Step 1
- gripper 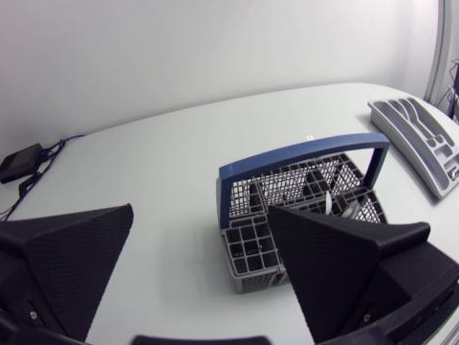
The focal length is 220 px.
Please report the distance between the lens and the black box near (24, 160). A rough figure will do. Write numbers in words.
fifty-one centimetres

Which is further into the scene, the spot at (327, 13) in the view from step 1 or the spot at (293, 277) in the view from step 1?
the spot at (327, 13) in the view from step 1

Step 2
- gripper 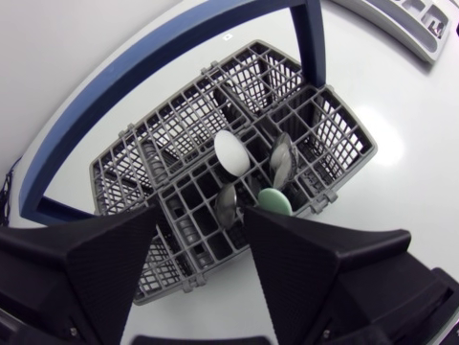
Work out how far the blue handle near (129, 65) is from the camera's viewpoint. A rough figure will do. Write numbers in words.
six centimetres

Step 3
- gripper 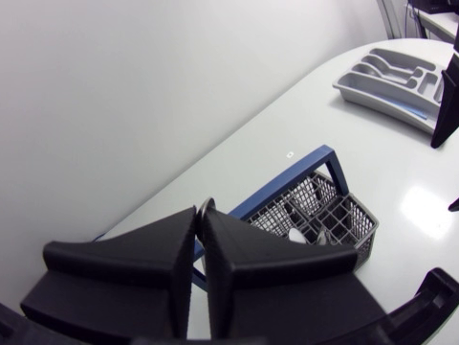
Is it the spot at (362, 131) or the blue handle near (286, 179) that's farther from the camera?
the spot at (362, 131)

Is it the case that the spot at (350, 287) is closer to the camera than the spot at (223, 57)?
yes

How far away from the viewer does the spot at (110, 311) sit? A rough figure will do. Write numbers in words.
three centimetres

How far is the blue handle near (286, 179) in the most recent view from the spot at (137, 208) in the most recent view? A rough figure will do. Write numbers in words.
sixty-nine centimetres

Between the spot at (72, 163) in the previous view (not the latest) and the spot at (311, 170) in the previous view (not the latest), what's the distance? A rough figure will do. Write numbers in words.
forty-five centimetres

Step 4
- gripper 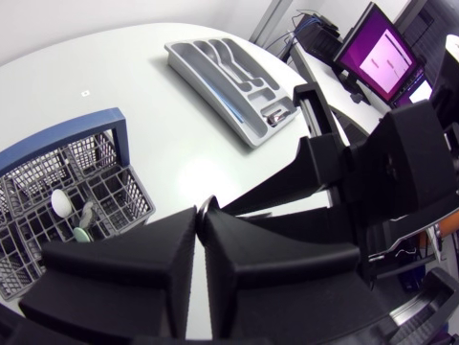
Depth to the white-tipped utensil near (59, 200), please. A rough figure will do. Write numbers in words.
sixteen centimetres

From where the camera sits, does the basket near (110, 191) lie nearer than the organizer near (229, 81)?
yes

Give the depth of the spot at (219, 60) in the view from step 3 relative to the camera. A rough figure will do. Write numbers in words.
sixty-two centimetres

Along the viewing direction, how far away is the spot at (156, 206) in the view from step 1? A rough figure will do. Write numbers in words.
forty-three centimetres

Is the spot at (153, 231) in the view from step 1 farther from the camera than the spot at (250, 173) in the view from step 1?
yes

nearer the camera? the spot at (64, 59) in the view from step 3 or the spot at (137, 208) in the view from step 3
the spot at (64, 59) in the view from step 3

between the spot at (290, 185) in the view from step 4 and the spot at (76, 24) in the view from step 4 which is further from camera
the spot at (76, 24) in the view from step 4

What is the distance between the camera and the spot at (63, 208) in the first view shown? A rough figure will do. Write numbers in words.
forty-three centimetres

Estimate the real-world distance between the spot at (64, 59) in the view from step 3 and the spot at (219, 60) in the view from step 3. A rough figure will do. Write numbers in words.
forty-nine centimetres

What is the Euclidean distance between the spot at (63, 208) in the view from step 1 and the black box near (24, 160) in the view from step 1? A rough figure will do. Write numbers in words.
thirty-three centimetres

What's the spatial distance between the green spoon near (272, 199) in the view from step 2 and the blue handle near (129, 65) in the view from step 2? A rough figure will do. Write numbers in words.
ten centimetres

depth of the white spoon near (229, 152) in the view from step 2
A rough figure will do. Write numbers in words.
thirteen centimetres

